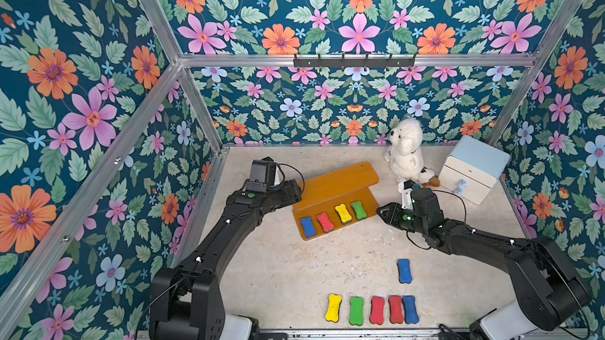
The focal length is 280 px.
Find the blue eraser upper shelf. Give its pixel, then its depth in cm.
(411, 315), 78.8 cm
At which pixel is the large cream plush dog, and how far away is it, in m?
(405, 152), 0.990 m
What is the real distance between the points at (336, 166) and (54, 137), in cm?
80.7
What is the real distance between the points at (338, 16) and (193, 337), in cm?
86.5
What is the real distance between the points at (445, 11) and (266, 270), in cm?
96.1
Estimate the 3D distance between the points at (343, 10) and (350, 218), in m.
0.655
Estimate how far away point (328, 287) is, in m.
0.857
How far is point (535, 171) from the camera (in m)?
0.993
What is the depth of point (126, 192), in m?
0.765
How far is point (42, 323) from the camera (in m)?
0.544
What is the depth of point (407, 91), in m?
1.077
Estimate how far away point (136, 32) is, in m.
0.793
